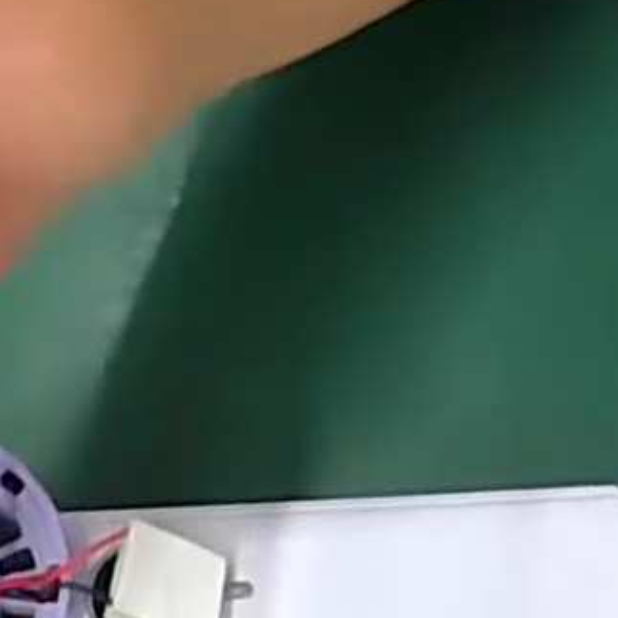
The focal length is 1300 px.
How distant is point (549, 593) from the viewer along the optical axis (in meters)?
0.261

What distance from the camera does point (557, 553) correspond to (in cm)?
26.4

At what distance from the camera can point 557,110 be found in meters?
0.362

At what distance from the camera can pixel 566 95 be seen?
0.361 m

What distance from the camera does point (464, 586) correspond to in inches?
10.28

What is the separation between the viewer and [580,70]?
0.359m

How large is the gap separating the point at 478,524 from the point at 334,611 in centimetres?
3.4

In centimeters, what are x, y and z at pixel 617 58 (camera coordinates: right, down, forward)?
(8.3, -6.8, 35.8)

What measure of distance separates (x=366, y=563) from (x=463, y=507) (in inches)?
0.94

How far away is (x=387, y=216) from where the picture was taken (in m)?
0.365

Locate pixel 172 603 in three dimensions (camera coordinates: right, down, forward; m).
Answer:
(-0.025, 0.053, 0.234)

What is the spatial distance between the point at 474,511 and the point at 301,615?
4.2 cm

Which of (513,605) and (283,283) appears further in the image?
(283,283)

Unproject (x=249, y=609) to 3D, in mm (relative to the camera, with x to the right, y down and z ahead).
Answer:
(-12, 58, 254)

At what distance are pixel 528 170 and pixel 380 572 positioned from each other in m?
0.147

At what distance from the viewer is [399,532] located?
26.5cm

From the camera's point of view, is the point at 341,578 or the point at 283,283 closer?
the point at 341,578

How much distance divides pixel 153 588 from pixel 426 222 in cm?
16.4

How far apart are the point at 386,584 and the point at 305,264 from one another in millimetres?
124

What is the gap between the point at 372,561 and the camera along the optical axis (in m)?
0.261
